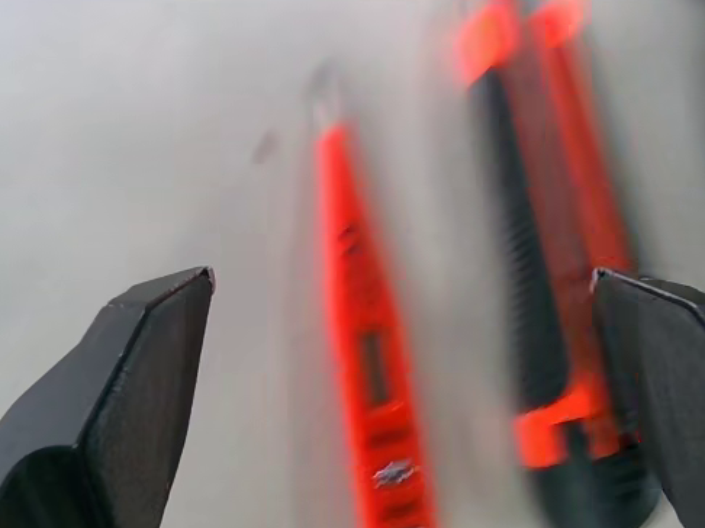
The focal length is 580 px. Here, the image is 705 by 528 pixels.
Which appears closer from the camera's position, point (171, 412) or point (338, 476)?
point (171, 412)

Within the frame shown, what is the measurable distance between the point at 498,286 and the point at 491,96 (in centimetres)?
4.4

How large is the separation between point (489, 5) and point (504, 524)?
0.119 meters

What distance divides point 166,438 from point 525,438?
81mm

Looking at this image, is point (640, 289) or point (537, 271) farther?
point (537, 271)

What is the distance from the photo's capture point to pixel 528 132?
0.421 feet

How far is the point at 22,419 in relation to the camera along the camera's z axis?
6.2cm

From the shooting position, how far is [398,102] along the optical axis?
131 millimetres

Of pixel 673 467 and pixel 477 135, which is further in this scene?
pixel 477 135

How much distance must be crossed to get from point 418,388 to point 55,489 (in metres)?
0.078

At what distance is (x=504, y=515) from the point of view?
122 millimetres

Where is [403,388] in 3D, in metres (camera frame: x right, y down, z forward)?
(0.011, 0.026, 0.121)

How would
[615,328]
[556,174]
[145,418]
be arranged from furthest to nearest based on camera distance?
[556,174], [615,328], [145,418]

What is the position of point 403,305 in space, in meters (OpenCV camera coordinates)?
(0.011, 0.009, 0.125)

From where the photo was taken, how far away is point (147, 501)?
0.073m

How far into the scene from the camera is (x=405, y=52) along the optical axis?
0.436 feet

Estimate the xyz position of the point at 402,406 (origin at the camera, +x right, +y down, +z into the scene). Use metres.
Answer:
(0.011, 0.030, 0.120)

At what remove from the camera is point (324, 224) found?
124mm

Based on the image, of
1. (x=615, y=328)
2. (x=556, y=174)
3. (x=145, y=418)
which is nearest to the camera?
(x=145, y=418)

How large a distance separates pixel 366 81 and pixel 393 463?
85mm

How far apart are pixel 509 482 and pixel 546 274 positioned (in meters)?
0.046

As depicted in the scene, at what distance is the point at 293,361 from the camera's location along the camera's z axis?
4.58 inches

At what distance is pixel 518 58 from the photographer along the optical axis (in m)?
0.131
